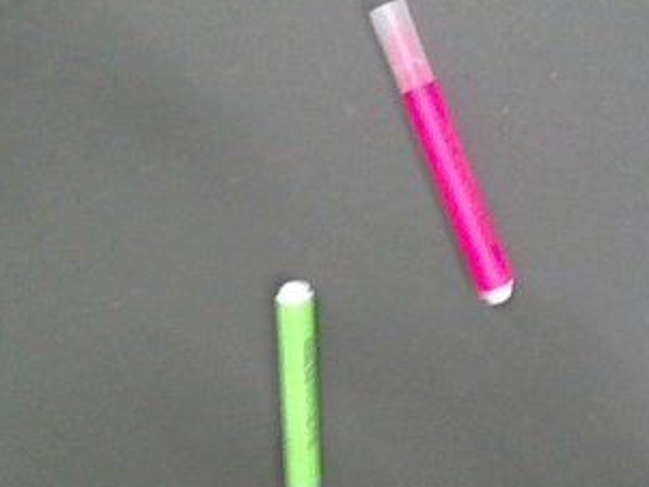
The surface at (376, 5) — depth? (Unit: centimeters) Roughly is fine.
35 cm.
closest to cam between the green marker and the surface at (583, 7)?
The surface at (583, 7).
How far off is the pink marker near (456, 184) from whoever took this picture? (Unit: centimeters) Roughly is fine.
34 cm.
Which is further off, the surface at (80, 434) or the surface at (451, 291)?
The surface at (80, 434).
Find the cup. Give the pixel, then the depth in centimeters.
I don't see the cup anywhere in the frame.
